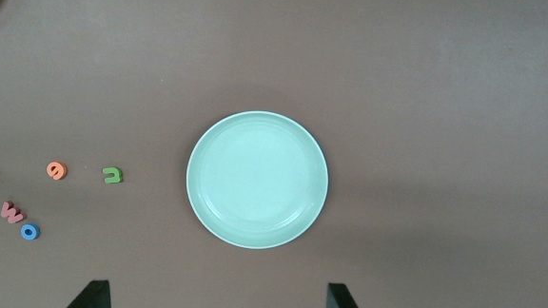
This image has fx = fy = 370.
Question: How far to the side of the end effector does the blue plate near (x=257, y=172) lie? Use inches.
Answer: right by 1.2

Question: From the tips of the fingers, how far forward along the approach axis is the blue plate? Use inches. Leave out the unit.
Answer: 14.5

